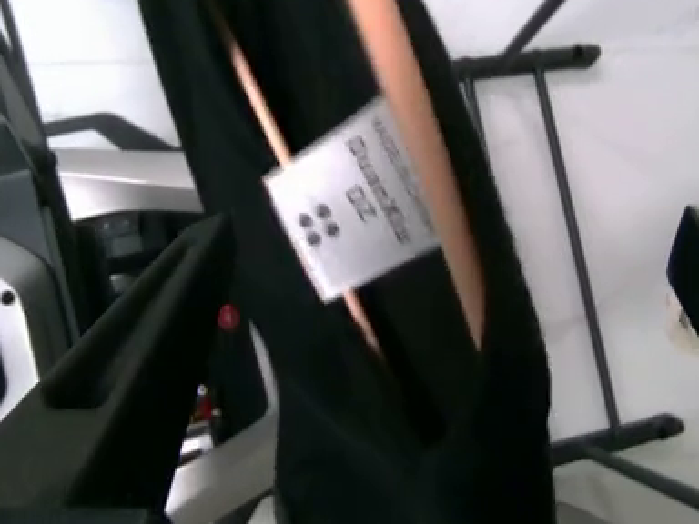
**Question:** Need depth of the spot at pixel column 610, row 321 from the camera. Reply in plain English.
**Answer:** From where the picture was taken, the spot at pixel column 610, row 321 is about 108.2 cm away.

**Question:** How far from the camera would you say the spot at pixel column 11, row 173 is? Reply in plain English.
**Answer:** From the viewpoint of this photo, the spot at pixel column 11, row 173 is 35.5 cm away.

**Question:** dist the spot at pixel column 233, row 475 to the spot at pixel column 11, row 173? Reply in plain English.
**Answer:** The estimated distance from the spot at pixel column 11, row 173 to the spot at pixel column 233, row 475 is 50.8 cm.

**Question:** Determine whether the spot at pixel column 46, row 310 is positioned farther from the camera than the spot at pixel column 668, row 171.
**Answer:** Nope

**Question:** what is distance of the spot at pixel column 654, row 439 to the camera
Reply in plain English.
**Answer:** Along the camera's viewing axis, the spot at pixel column 654, row 439 is 102.4 cm out.

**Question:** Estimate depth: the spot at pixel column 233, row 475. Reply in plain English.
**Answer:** The spot at pixel column 233, row 475 sits 75.0 cm from the camera.

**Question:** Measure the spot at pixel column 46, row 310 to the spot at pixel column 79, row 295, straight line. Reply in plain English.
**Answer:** The real-world distance between the spot at pixel column 46, row 310 and the spot at pixel column 79, row 295 is approximately 2.8 cm.

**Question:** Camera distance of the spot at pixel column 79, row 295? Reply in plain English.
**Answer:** The spot at pixel column 79, row 295 has a depth from the camera of 36.9 cm.

